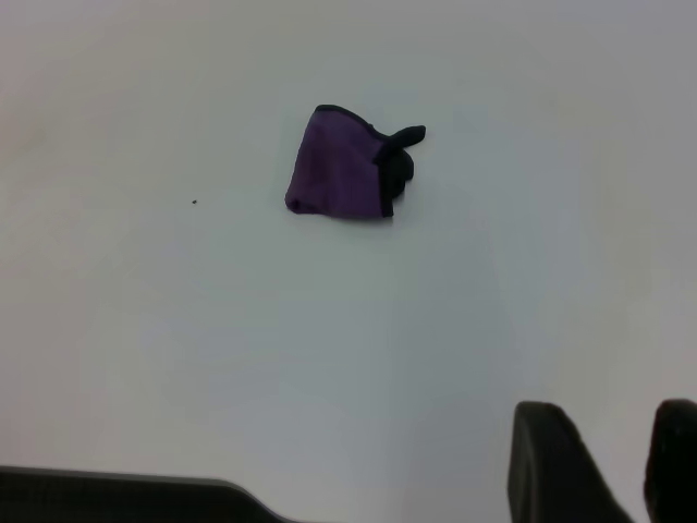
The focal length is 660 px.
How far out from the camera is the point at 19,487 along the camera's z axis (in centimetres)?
47.4

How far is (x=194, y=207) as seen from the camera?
23.99 inches

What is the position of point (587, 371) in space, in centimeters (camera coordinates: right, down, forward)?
(19.0, 8.1, 51.7)

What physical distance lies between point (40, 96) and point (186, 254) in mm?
265

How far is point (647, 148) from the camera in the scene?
2.105ft

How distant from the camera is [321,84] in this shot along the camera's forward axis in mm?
697

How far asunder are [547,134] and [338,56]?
238 millimetres

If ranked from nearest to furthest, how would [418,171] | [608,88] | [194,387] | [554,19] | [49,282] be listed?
[194,387], [49,282], [418,171], [608,88], [554,19]

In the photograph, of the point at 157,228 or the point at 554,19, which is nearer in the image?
the point at 157,228

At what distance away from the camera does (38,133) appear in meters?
0.662

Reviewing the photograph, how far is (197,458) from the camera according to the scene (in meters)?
0.484

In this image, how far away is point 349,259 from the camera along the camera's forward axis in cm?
57.6

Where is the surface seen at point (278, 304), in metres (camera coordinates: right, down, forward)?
(-0.054, 0.031, 0.553)

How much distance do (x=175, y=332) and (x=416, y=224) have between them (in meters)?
0.229

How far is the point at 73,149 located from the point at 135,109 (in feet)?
0.246

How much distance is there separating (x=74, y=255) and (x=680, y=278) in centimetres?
51.8

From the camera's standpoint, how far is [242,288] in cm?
56.2

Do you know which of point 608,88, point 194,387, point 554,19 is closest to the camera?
point 194,387

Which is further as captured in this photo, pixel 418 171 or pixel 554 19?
pixel 554 19

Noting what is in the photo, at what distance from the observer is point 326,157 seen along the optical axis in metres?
0.607

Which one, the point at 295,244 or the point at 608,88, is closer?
the point at 295,244

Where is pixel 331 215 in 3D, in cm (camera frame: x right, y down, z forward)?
(-1.0, -4.7, 60.3)

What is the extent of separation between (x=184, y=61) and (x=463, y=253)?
37.4 centimetres
